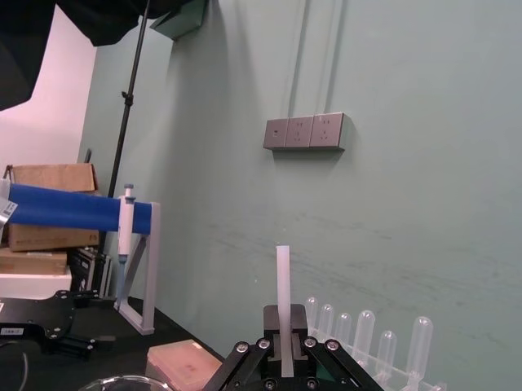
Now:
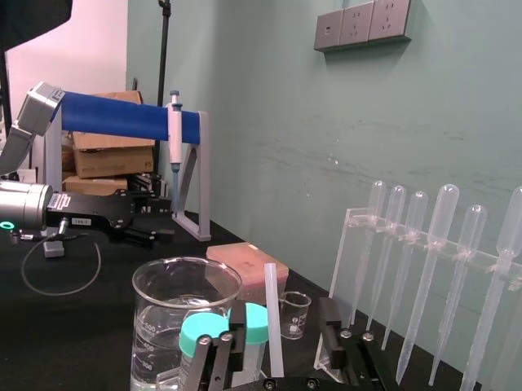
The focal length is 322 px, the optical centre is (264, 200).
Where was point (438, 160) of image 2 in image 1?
[371, 255]
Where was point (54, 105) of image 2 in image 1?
[6, 221]
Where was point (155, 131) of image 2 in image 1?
[105, 222]
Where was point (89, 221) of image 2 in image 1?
[21, 330]
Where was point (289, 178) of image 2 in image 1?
[238, 263]
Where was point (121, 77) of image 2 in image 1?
[74, 147]
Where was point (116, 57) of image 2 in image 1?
[71, 128]
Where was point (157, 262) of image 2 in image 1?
[94, 384]
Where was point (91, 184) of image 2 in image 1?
[25, 258]
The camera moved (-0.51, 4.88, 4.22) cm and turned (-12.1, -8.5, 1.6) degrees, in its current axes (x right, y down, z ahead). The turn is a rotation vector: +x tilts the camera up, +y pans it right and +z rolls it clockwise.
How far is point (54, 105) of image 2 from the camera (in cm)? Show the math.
Same point in image 1: (6, 221)
Lens distortion: small
Corrected for the turn = (6, 221) rotated by (12.1, 8.5, -1.6) degrees = (75, 160)
Shift in y = 160 - 105 = 55 px
Pixels from centre = 160 - 200 = -40 px
Depth = (focal length * move down - pixels from centre * move ahead) / shift = (322 * 4.88 - (-40) * 4.22) / 55 = (1571.36 - (-168.8)) / 55 = 1740.16 / 55 = 31.6 cm
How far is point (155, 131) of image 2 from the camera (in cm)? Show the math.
Same point in image 1: (105, 222)
Lens distortion: small
Corrected for the turn = (105, 222) rotated by (12.1, 8.5, -1.6) degrees = (160, 158)
Shift in y = 158 - 131 = 27 px
Pixels from centre = 158 - 200 = -42 px
Depth = (focal length * move down - pixels from centre * move ahead) / shift = (322 * 4.88 - (-42) * 4.22) / 27 = (1571.36 - (-177.24)) / 27 = 1748.6 / 27 = 64.8 cm
